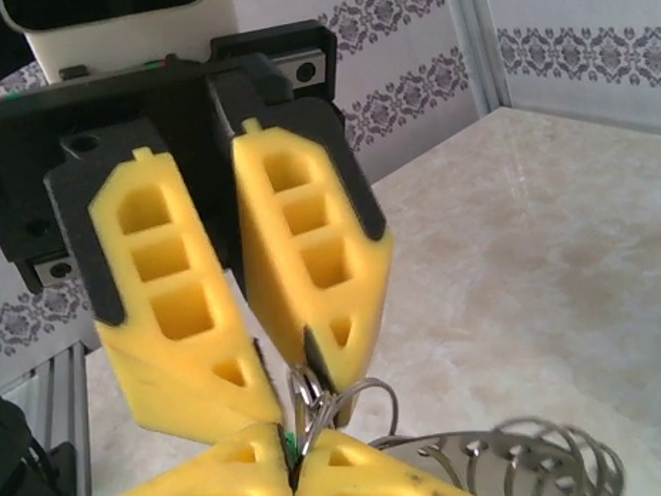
Operator: Is the surface at x=402, y=465 more remote from the camera than the surface at x=383, y=44? (yes/no)
Robot: no
Operator: Range to the surface at x=285, y=235 in millimetres?
Robot: approx. 117 millimeters
Operator: Based on this photo, what's the distance between the surface at x=490, y=60 and the surface at x=375, y=203 in millimetres?
Robot: approx. 825 millimeters
Operator: How far into the scene is the surface at x=490, y=60, counting from the camera in millimetres?
Robot: approx. 868 millimeters
Operator: At what distance from the camera does the surface at x=212, y=32 appear in millimetres?
Robot: approx. 151 millimeters
